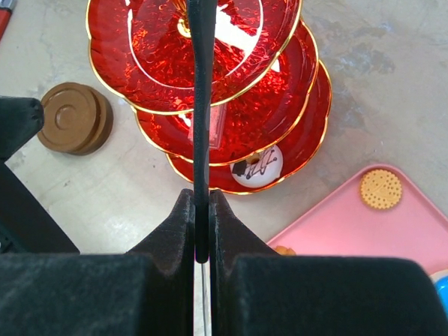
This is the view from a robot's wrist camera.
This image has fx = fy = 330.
Input: To set a cup at the far right of the pair in the image, next to which object should it go, the round yellow biscuit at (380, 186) or the doughnut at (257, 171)?
A: the doughnut B: the round yellow biscuit
Output: B
Input: Say the round yellow biscuit is blown rightward. Does it drift toward the middle or the edge of the image?
A: the middle B: the edge
Output: B
